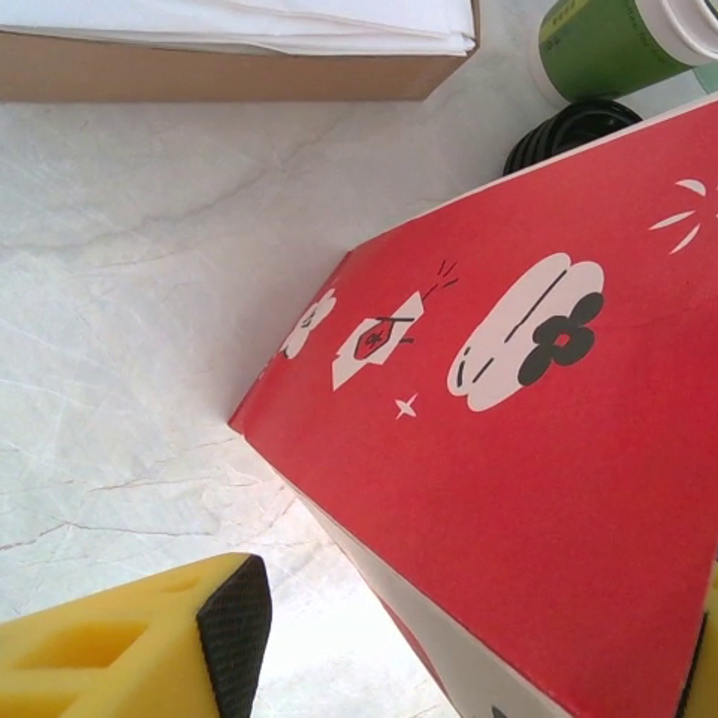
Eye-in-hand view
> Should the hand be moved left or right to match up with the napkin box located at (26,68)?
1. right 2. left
2. left
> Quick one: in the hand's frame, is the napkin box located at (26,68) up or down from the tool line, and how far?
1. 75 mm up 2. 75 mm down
1. 75 mm up
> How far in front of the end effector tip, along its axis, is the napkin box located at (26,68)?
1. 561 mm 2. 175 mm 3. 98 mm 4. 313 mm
2. 175 mm
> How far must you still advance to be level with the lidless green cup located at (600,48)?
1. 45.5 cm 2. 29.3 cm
2. 29.3 cm
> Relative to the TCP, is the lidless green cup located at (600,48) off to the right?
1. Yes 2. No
1. Yes
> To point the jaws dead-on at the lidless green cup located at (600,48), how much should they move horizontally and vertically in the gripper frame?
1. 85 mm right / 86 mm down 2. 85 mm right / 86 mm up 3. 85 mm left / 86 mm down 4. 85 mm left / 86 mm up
2. 85 mm right / 86 mm up
